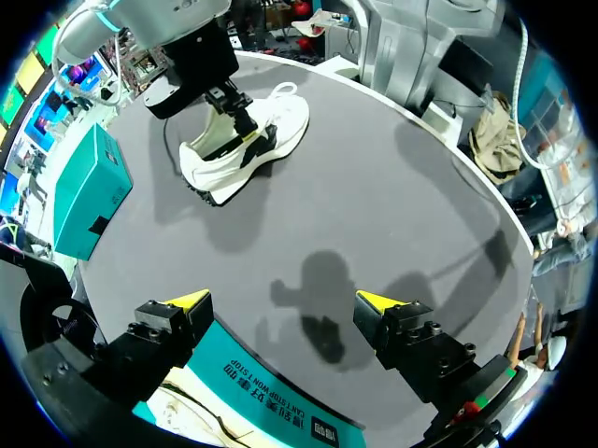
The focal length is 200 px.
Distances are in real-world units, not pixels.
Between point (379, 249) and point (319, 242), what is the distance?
10.3 cm

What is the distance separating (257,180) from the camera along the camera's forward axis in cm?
36.2

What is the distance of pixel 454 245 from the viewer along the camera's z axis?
0.290 metres

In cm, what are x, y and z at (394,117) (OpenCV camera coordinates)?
(25.4, -26.6, 39.5)

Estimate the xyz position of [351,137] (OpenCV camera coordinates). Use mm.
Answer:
(124, -182, 378)

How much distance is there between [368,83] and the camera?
666 millimetres

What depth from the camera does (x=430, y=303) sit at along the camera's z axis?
26.5cm

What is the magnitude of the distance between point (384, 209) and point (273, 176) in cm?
21.2

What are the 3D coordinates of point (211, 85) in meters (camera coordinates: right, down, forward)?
(-0.090, -0.153, 0.166)

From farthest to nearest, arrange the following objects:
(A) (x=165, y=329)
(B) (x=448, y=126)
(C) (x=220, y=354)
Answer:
(B) (x=448, y=126) → (C) (x=220, y=354) → (A) (x=165, y=329)

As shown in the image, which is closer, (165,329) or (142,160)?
(165,329)

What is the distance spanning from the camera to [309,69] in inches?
18.95

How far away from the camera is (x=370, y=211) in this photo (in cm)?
32.6

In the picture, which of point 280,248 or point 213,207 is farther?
point 213,207

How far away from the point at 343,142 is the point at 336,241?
20.8 cm

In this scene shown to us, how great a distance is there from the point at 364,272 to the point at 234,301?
21.6cm

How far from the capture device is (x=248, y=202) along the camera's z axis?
35.0 centimetres

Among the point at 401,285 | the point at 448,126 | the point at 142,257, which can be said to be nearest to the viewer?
the point at 401,285

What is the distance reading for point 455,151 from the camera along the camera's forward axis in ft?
1.167

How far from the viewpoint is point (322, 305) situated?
0.286m

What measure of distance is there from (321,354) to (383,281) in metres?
0.154

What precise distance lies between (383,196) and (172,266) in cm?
41.8
